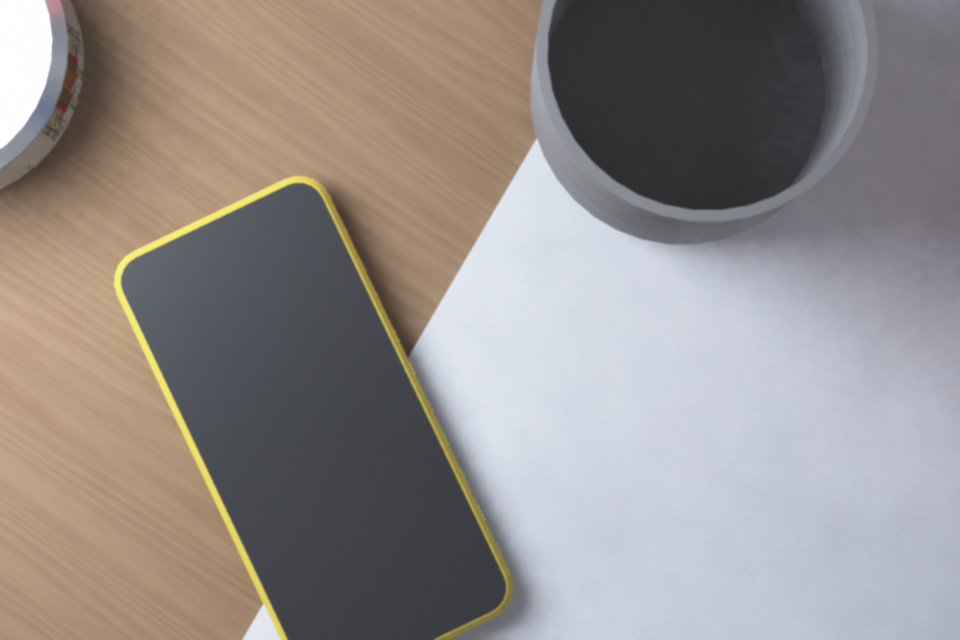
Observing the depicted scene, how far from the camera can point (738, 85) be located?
693 mm

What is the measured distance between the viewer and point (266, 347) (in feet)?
2.249

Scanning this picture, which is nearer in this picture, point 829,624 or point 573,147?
point 573,147

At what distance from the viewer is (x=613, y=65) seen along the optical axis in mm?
693

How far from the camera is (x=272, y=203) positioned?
687mm

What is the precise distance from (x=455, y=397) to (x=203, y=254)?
0.282ft

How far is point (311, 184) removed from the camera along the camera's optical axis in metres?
0.688

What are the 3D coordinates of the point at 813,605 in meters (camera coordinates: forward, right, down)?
(0.690, 0.099, 0.085)

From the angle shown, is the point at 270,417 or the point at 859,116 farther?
the point at 270,417

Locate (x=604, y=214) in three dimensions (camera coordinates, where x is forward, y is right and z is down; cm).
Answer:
(67.4, 3.6, -3.1)

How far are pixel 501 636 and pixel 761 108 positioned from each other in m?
0.175

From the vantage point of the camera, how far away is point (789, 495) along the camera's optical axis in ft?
2.269

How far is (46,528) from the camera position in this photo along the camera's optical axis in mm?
693

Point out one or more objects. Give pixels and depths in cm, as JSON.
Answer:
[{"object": "phone", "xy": [312, 424], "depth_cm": 68.4}]

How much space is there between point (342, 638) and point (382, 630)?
0.012 meters

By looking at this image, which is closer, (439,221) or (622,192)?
(622,192)

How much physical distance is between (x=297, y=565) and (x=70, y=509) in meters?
0.071

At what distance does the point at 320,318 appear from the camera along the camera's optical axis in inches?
27.00
